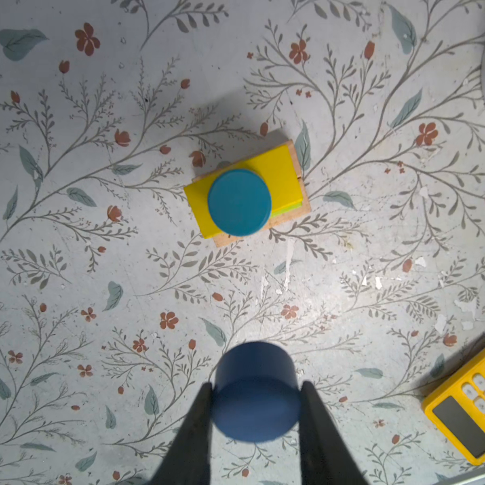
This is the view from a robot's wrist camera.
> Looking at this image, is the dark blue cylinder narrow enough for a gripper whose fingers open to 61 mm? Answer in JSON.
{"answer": true}
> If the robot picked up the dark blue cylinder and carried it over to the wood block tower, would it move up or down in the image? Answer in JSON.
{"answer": "up"}
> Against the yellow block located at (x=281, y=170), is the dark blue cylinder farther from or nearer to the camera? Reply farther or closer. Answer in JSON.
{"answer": "closer"}
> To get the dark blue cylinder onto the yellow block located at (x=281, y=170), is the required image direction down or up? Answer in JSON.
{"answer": "up"}
